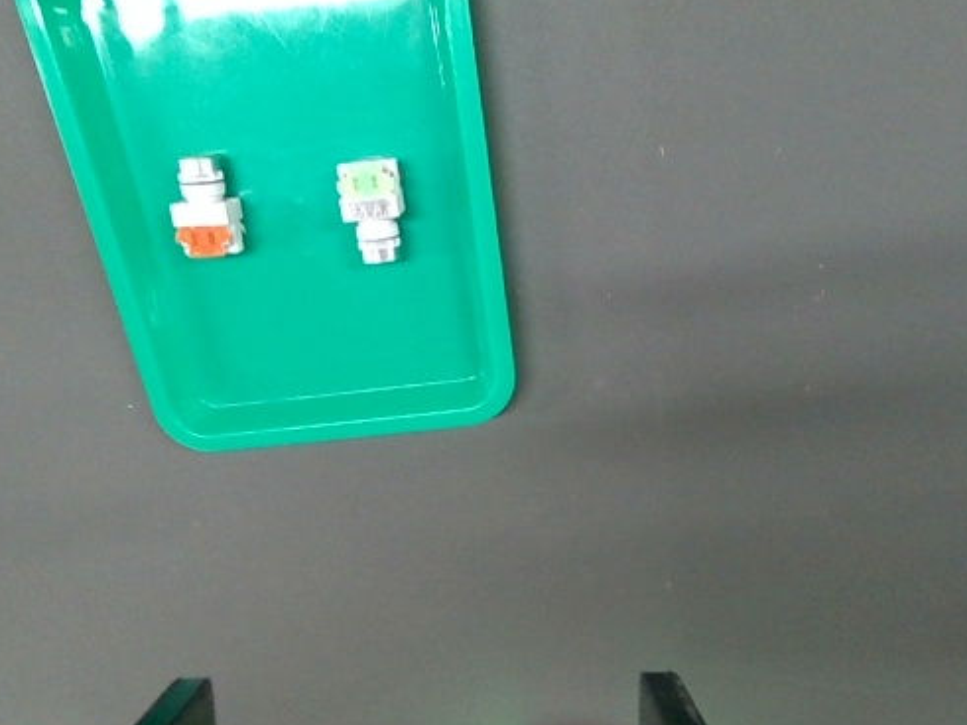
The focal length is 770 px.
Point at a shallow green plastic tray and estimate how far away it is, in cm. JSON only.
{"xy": [286, 67], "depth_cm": 47.5}
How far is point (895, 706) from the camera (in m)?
0.656
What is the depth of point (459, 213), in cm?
50.5
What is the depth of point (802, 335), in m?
0.526
